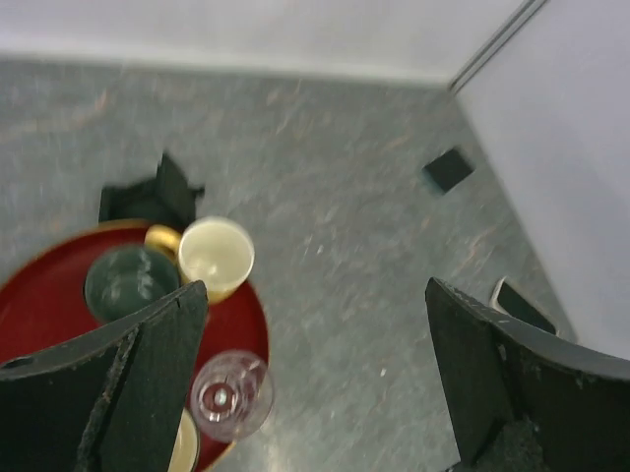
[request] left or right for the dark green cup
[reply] Left
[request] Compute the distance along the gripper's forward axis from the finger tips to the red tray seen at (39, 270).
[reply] About 16.4 centimeters
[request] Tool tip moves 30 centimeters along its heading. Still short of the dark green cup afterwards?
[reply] No
